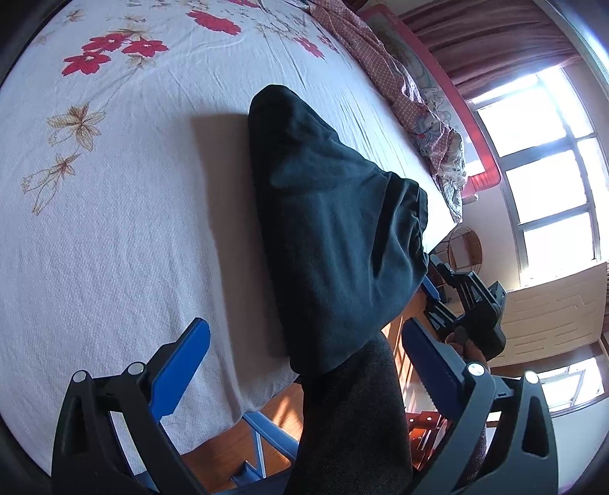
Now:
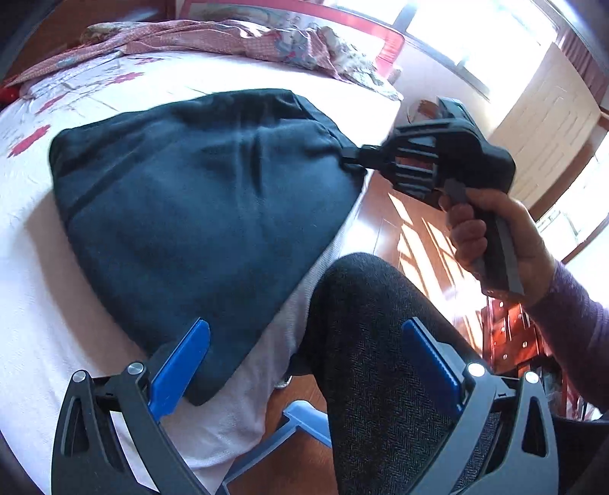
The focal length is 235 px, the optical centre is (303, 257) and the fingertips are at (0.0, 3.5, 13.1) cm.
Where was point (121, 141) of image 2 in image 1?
[325, 158]
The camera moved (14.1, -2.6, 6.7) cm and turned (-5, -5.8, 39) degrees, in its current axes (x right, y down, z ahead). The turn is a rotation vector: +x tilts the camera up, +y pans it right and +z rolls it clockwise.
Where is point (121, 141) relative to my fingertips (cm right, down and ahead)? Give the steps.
Match in image 1: (325, 158)
Lens distortion: too large to triangulate
Depth ≈ 17.0 cm
Right of the camera ≈ -19.4 cm
Down from the camera ≈ -12.3 cm
From the fingertips = (right, down, depth) - fingertips = (-19.4, -12.3, 17.0) - (0.0, 3.5, 13.1) = (-19.4, -15.8, 3.9) cm
Between the fingers? no
